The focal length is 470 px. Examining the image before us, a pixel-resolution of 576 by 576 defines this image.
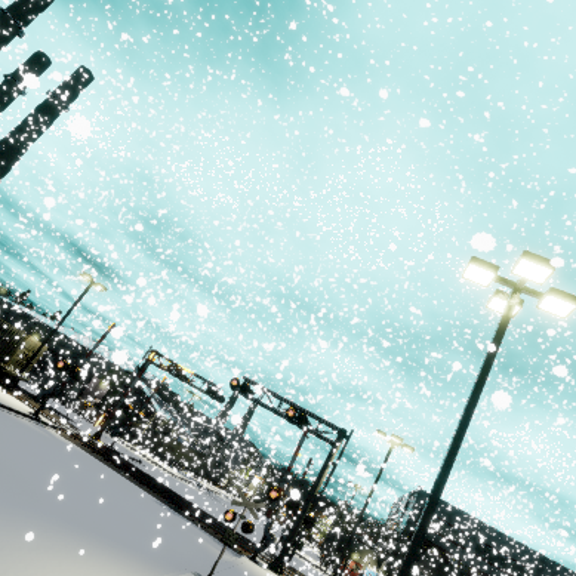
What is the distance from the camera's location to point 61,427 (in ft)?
104

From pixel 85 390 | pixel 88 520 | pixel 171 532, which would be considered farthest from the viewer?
pixel 85 390

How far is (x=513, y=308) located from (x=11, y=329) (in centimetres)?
3581

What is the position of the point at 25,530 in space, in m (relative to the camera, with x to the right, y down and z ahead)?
(-5.90, 5.48, 10.33)

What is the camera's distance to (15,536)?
9650 millimetres

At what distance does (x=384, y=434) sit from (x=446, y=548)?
4413 centimetres

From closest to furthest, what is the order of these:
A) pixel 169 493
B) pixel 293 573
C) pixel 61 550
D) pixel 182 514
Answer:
pixel 61 550 < pixel 182 514 < pixel 293 573 < pixel 169 493

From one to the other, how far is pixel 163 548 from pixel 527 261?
15.3m

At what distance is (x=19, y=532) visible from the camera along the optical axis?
10027 mm

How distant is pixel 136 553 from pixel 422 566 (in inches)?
2254

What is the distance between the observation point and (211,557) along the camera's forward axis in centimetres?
2058

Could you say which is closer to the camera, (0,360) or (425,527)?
(425,527)

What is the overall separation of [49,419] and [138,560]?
2225 centimetres

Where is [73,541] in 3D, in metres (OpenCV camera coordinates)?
(-5.41, 6.39, 11.58)

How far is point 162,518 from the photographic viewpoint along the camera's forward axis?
22666 millimetres

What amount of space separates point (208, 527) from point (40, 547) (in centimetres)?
2095

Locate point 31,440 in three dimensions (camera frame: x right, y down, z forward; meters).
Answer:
(-12.26, 7.34, 22.08)

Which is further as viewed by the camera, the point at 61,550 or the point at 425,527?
the point at 61,550

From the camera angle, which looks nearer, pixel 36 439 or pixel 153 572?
pixel 153 572

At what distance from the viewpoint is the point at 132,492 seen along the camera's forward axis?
2526 centimetres

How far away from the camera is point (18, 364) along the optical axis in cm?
3489

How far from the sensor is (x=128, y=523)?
56.5 ft

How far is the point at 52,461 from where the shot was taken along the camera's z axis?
20177mm
